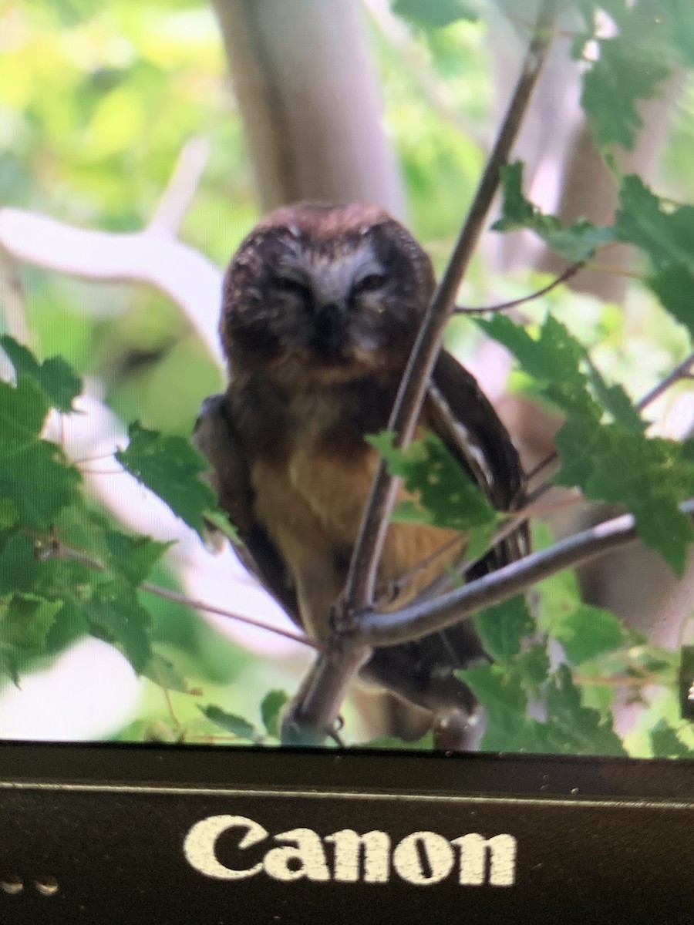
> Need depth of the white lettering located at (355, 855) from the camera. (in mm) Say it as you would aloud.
Fifty-four millimetres.
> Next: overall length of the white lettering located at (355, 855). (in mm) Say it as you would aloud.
Thirteen millimetres.
